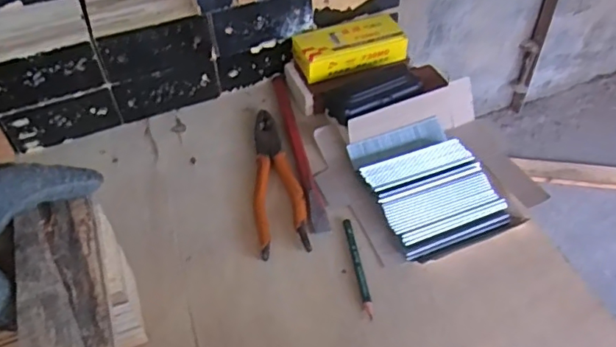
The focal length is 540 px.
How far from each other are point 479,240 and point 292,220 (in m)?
0.179

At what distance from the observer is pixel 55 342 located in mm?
317

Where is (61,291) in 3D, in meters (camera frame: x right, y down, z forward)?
(-0.150, 0.072, 0.338)

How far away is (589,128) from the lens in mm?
1450

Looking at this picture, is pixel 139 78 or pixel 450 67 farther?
pixel 450 67

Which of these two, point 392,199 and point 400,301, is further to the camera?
point 392,199

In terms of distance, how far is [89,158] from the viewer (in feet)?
2.034

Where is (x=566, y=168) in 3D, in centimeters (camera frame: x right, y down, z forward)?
(63.8, -1.3, 132.2)

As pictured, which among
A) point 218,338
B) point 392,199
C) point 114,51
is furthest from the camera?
point 114,51

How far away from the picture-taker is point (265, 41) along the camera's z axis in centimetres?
64.5

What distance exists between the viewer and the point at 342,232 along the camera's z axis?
522 mm

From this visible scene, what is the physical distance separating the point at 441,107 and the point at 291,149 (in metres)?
0.175

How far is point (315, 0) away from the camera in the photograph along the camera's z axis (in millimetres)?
628

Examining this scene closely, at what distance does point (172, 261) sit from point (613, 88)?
146.1 centimetres

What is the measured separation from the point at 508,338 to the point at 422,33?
89.7 centimetres

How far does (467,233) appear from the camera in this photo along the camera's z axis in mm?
510

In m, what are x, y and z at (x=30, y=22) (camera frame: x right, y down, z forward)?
(-0.299, -0.163, 0.592)

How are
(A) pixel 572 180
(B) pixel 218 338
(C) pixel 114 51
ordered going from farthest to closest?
1. (A) pixel 572 180
2. (C) pixel 114 51
3. (B) pixel 218 338

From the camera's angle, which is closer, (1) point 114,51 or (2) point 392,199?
(2) point 392,199

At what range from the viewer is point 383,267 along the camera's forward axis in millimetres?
495

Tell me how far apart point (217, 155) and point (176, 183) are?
0.054 meters

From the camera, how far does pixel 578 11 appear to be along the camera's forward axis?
4.314 ft

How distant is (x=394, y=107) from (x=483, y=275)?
0.202m
